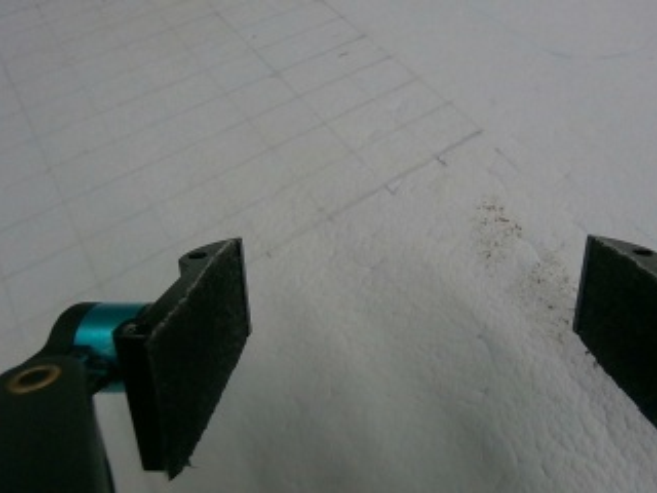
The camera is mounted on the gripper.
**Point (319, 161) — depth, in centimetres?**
Around 16.6 centimetres.

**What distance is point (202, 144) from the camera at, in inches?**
Maybe 6.8 inches.

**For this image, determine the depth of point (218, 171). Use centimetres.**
Roughly 16.6 centimetres from the viewpoint.

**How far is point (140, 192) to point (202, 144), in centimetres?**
About 2.9 centimetres.

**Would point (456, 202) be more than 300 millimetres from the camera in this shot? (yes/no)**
No.

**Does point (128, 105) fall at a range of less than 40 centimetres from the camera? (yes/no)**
Yes.

